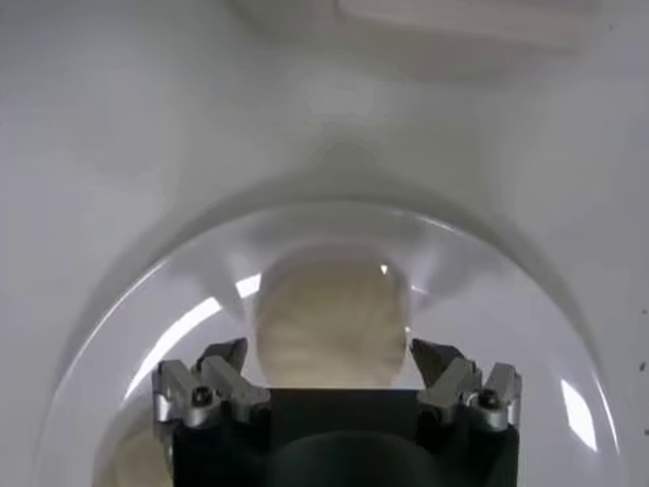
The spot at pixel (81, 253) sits 24.2 centimeters from the camera.
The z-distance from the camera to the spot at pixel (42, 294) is 24.0 centimeters.
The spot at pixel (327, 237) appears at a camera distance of 23.6 centimeters.
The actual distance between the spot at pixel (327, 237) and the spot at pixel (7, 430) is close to 21.2 centimeters.
